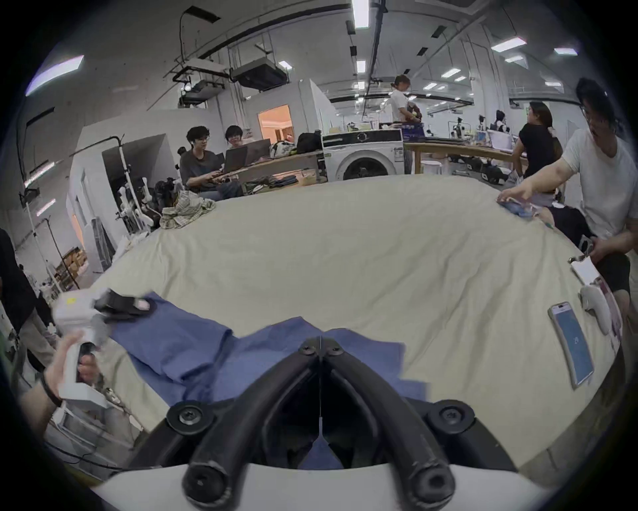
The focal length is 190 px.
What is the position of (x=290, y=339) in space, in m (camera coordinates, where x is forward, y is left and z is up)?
(0.203, 0.033, -0.096)

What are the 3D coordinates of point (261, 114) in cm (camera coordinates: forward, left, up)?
(491.1, 188.4, 462.4)

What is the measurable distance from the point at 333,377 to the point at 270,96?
699.8 centimetres

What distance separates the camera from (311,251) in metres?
0.389

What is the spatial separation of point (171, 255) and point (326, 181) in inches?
49.20

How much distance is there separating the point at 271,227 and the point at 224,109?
6539 millimetres

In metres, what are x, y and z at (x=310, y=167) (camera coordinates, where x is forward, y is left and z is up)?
(1.437, 0.067, 0.721)

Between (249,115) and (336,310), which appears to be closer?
(336,310)

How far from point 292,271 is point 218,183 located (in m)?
1.613

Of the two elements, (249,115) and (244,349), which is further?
(249,115)

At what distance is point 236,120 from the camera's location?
14.970 ft

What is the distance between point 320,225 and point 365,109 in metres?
8.165

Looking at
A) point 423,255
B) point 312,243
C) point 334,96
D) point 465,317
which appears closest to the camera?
point 465,317

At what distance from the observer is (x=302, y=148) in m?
1.323

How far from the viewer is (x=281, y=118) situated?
5.009 metres

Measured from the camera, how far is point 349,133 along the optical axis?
3.738 feet

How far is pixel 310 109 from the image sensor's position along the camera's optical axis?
4776 millimetres

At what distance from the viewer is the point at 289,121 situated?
5.045 m

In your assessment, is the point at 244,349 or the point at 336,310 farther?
the point at 336,310

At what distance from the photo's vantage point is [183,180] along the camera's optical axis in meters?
1.423

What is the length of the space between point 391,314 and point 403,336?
36mm

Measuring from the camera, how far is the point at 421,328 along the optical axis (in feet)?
0.653

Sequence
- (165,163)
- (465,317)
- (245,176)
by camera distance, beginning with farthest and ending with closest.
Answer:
(165,163)
(245,176)
(465,317)
